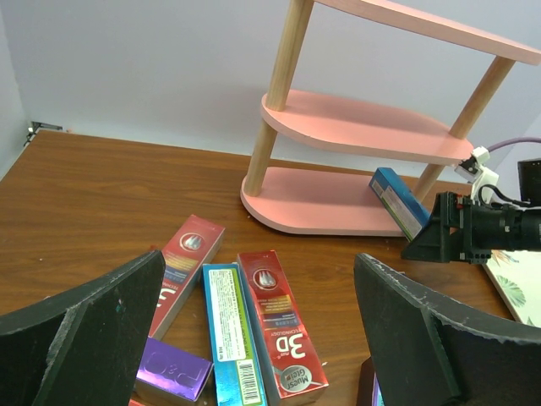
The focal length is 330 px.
If the robot picked up the purple carton at (173,375), would it need to carry it left or right to reach the red carton at (293,375)?

right

Keeping the gripper fixed, does the blue toothpaste carton at (237,372) need to slide rightward to come in line with it? (yes/no)

yes

